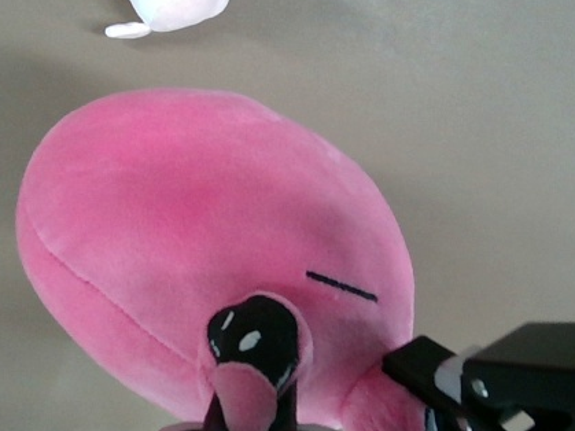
Depth reading at pixel x=401, y=265? Tell me briefly. Roughly 19.5 centimetres.
From the camera, how far is pixel x=479, y=305? Tell me briefly. Maybe 66.8 centimetres.
how far away is pixel x=45, y=357 from the camera in this shot
Tell me briefly. About 53.9 centimetres.
Give me the range from the camera to pixel x=526, y=249. Tell me briefly. Roughly 65.1 centimetres from the viewpoint.
From this vantage point, how far off is pixel x=118, y=32? Tell me briefly. Depth: 40.9 centimetres.
What distance is there between pixel x=479, y=305 and pixel x=45, y=357? Tell me briefly. Close to 50.7 centimetres.
How far into the scene is pixel x=354, y=250, counting from the camera? Tell me briefly. Maybe 18.7 centimetres.
